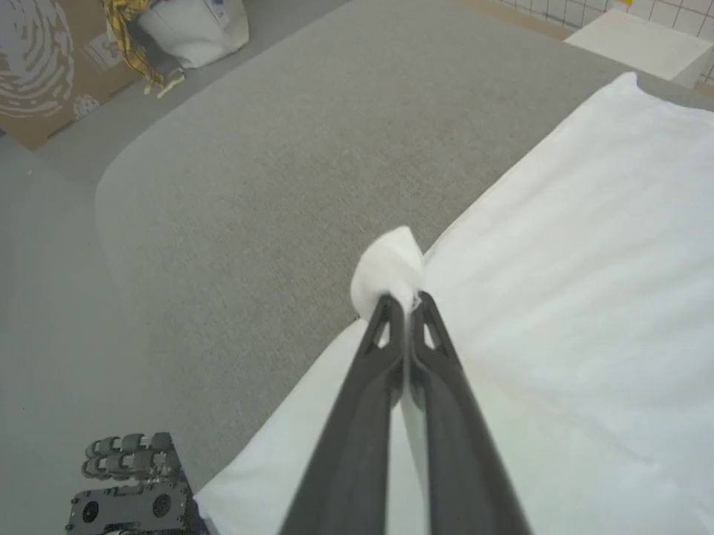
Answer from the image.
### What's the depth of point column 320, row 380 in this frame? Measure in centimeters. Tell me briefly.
Measured from the camera, point column 320, row 380 is 23.3 cm away.

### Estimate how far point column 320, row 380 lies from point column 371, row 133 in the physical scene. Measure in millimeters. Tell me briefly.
The distance from point column 371, row 133 to point column 320, row 380 is 218 mm.

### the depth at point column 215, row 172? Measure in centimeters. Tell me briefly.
The distance between the lens and point column 215, row 172 is 37.3 cm.

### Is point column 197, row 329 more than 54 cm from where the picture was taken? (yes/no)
No.

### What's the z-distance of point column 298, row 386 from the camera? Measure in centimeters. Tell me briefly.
The distance between the lens and point column 298, row 386 is 23.6 cm.

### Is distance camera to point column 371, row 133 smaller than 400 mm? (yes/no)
Yes.

